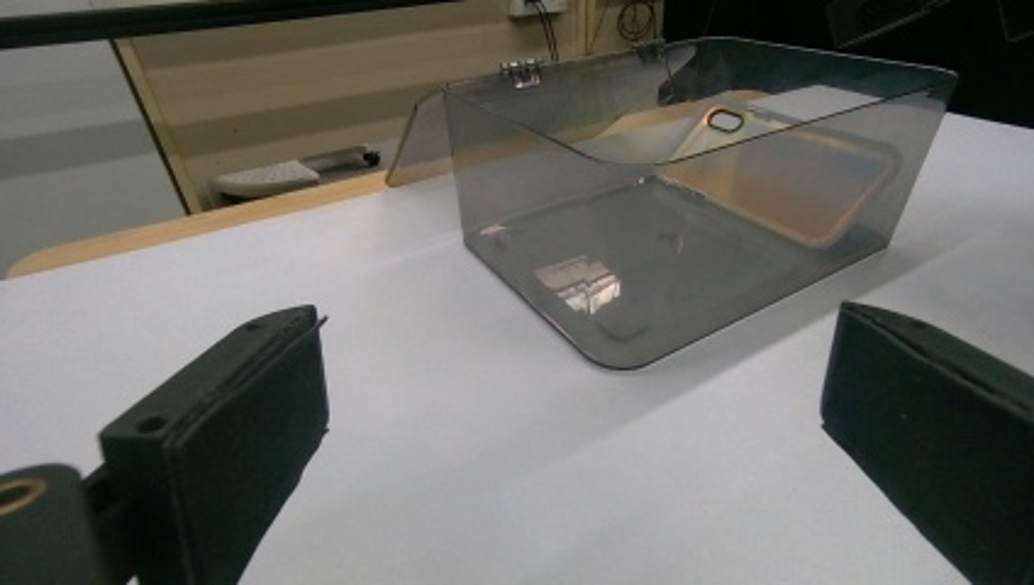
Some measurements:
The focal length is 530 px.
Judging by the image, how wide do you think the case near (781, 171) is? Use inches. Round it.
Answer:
10 inches
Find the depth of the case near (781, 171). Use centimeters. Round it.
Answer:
22 centimeters
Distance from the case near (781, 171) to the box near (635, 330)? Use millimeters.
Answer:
90 millimeters
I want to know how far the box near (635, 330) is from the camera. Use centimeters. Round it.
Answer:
23 centimeters
